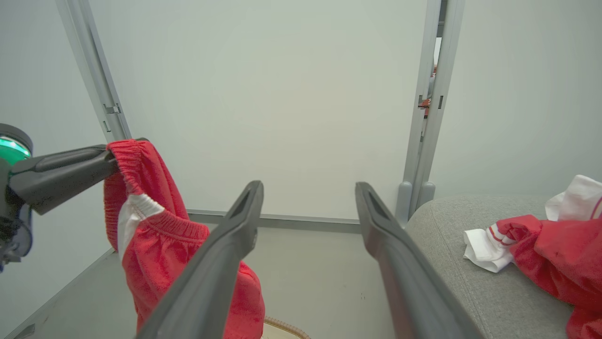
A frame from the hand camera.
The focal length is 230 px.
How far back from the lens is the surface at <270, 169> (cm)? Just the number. 79.6
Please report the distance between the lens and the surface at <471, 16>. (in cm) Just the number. 52.9
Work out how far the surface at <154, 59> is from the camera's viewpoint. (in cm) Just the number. 70.3
